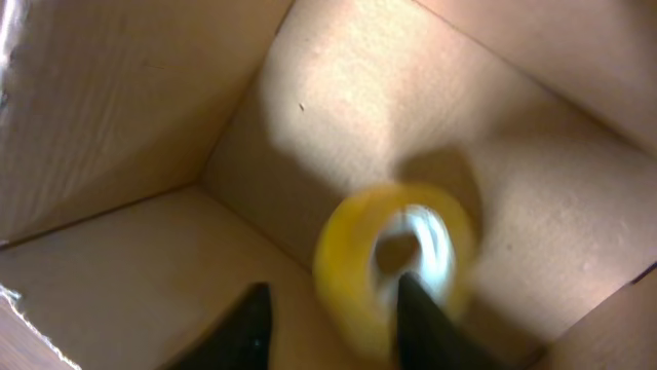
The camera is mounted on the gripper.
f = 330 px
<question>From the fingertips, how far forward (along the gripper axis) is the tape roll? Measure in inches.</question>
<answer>2.0</answer>
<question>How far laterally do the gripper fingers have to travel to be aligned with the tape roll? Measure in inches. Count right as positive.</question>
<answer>+1.2</answer>
